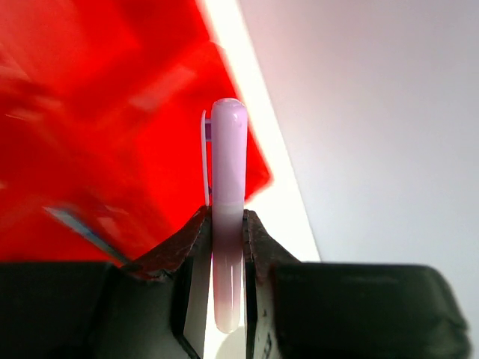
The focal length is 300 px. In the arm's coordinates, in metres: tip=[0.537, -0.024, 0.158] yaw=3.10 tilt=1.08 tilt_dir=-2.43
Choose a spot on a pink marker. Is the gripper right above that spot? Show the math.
Pink marker: at (228, 112)
Going straight down, the gripper lands at: (95, 179)
Offset right in the image ≈ -0.022 m, ignoring height (the point only appears right of the landing spot because of the viewpoint)
Offset up in the image ≈ 0.051 m
Image right, in the arm's axes = (cos(yaw), sin(yaw)) = (cos(3.10), sin(3.10)) = (-0.999, 0.042)
Image up, in the arm's axes = (-sin(yaw), cos(yaw)) = (-0.042, -0.999)
Move = offset right × image right + offset up × image up = -0.022 × (-0.999, 0.042) + 0.051 × (-0.042, -0.999) = (0.020, -0.052) m
Target = tip + move = (0.537, -0.024) + (0.020, -0.052) = (0.557, -0.076) m
Distance to move = √(0.020² + (-0.052)²) = 0.056 m
Lined up (within 0.02 m)? 0.056 ≥ 0.02, so no
